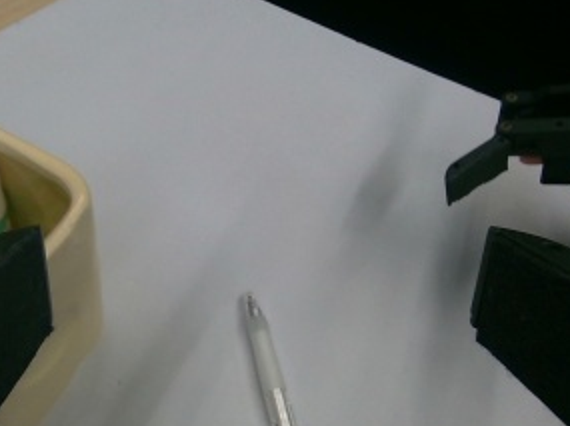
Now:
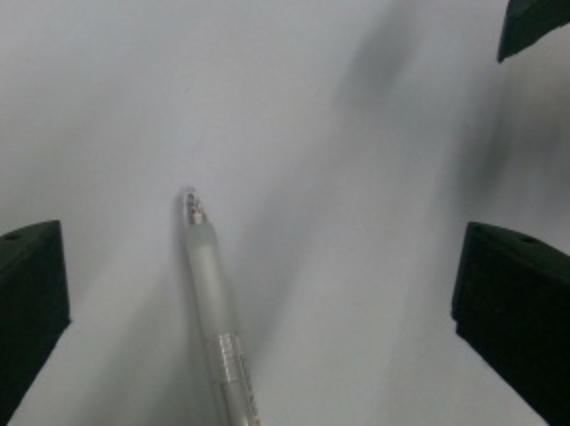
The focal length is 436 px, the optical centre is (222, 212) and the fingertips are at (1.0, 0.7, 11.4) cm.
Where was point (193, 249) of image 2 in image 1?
[253, 333]
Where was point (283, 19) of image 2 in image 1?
[304, 169]
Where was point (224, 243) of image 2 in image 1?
[273, 329]
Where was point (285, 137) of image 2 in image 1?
[310, 253]
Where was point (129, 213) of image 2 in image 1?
[208, 308]
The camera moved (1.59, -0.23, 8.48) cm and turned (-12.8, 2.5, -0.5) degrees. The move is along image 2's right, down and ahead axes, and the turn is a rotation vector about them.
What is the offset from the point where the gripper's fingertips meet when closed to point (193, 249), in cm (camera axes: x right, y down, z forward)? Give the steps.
In image 1: (253, 333)
Lens distortion: small
With the camera's turn undone = (253, 333) rotated by (12.8, -2.5, 0.5) degrees = (232, 233)
Shift in x = 232 - 193 = 39 px
Pixels from centre = 232 - 222 = 10 px
Depth = (focal length * move right - pixels from centre * move ahead) / shift = (436 * 1.59 - 10 * 8.48) / 39 = (693.24 - 84.8) / 39 = 608.44 / 39 = 15.6 cm
Right of the camera = (x - centre x) * depth / focal length = (193 - 222) * 15.6 / 436 = -1.0 cm
Down from the camera = (y - centre y) * depth / focal length = (249 - 212) * 15.6 / 436 = 1.3 cm
From the fingertips = (right, down, depth) - fingertips = (-1.0, 1.3, 15.6) - (1.0, 0.7, 11.4) = (-2.0, 0.6, 4.2) cm
Between the fingers? no
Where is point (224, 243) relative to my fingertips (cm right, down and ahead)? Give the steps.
In image 1: (273, 329)
Lens distortion: small
With the camera's turn undone = (273, 329) rotated by (12.8, -2.5, 0.5) degrees = (252, 229)
Shift in x = 252 - 224 = 28 px
Pixels from centre = 252 - 222 = 30 px
Depth = (focal length * move right - pixels from centre * move ahead) / shift = (436 * 1.59 - 30 * 8.48) / 28 = (693.24 - 254.4) / 28 = 438.84 / 28 = 15.7 cm
Right of the camera = (x - centre x) * depth / focal length = (224 - 222) * 15.7 / 436 = 0.1 cm
Down from the camera = (y - centre y) * depth / focal length = (243 - 212) * 15.7 / 436 = 1.1 cm
From the fingertips = (right, down, depth) - fingertips = (0.1, 1.1, 15.7) - (1.0, 0.7, 11.4) = (-0.9, 0.4, 4.3) cm
Between the fingers? no
